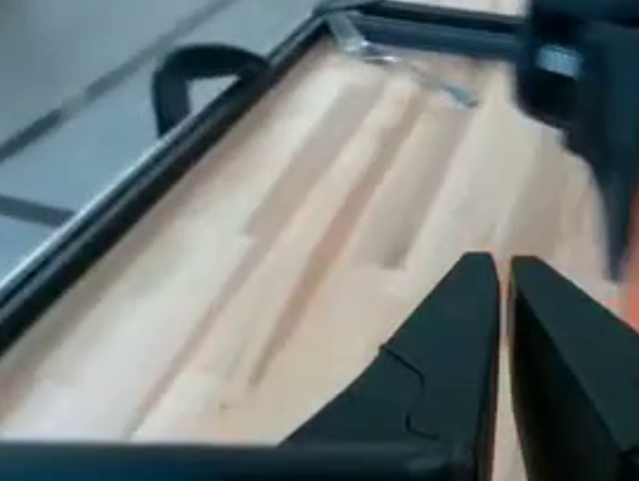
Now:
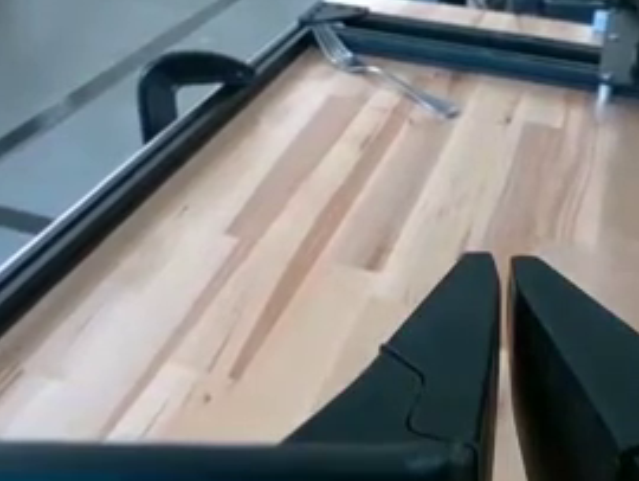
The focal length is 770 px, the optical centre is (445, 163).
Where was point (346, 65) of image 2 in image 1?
[362, 54]
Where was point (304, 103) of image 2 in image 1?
[320, 94]
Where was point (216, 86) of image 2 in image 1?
[231, 79]
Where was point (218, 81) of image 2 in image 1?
[233, 74]
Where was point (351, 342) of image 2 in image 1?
[373, 344]
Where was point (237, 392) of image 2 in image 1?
[257, 398]
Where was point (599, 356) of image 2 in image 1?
on the gripper
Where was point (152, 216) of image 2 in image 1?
[168, 215]
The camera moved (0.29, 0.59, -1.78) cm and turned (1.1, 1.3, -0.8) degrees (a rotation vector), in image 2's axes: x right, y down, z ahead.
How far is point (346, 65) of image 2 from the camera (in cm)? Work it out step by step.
In image 1: (362, 54)
Lens distortion: small
Corrected for the turn = (362, 54) rotated by (-1.1, -1.3, 0.8) degrees = (346, 67)
Parallax in y = 67 - 65 = 2 px, too small to triangulate
Estimated depth ≈ 79.5 cm
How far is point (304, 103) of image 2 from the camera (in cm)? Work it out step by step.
In image 1: (320, 94)
Lens distortion: small
Corrected for the turn = (320, 94) rotated by (-1.1, -1.3, 0.8) degrees = (303, 107)
Parallax in y = 107 - 103 = 4 px, too small to triangulate
Estimated depth ≈ 72.0 cm
